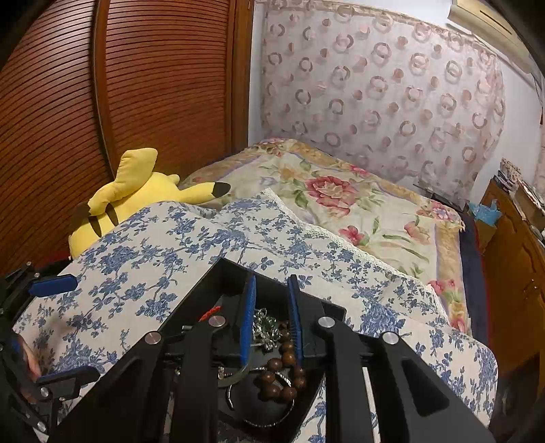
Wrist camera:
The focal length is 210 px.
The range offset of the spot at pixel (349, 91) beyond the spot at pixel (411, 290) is 1.0 m.
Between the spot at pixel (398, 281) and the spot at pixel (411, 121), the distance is 1.5 m.
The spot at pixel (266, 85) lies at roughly 1.7 m from the camera.
